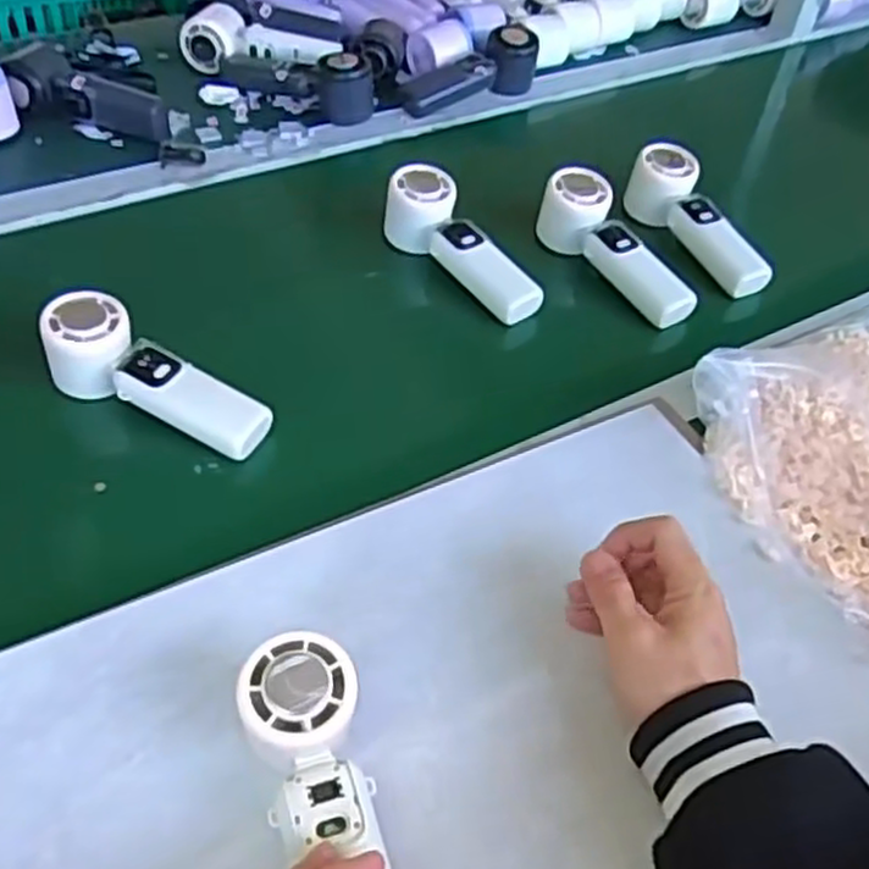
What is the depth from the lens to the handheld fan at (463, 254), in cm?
75.1
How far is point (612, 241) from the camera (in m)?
0.731
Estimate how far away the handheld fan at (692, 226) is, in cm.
79.7
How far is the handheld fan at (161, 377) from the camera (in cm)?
60.8
